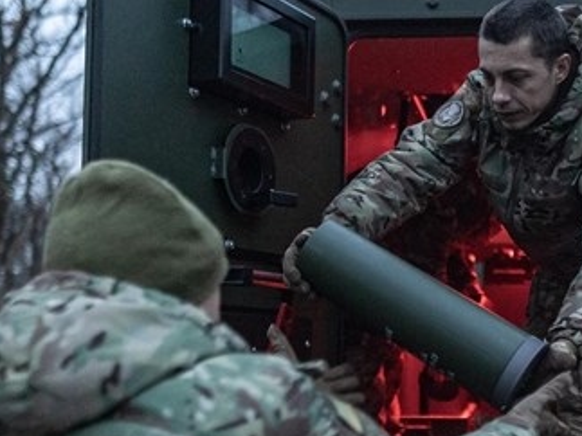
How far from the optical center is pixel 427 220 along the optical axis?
377cm

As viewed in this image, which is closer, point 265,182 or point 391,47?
point 265,182

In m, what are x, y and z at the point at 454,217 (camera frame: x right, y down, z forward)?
(0.50, 0.00, 3.81)

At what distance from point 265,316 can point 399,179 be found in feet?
1.58

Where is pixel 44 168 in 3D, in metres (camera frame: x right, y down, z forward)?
(-5.26, -1.04, 28.19)

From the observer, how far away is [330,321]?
3.43 metres

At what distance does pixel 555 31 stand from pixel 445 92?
4.62 ft

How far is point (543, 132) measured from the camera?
304 centimetres

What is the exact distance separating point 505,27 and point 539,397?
1.06 metres

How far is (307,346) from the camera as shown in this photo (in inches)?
132

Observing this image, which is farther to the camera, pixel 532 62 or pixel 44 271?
pixel 532 62

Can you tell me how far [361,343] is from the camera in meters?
3.51

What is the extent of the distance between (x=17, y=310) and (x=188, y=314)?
21 cm

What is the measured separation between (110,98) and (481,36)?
0.86m

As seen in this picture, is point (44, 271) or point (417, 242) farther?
point (417, 242)

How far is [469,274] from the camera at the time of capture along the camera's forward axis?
438 cm

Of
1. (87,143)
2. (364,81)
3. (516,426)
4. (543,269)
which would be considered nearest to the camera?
(516,426)

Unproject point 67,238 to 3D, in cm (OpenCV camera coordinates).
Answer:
(-30, 3, 176)

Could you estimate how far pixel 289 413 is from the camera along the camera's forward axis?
1617 mm

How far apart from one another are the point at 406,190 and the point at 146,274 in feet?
5.09

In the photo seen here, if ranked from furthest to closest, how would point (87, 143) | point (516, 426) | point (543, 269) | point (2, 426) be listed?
1. point (543, 269)
2. point (87, 143)
3. point (516, 426)
4. point (2, 426)

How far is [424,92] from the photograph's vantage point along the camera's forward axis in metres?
4.30

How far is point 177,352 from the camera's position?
5.29 ft
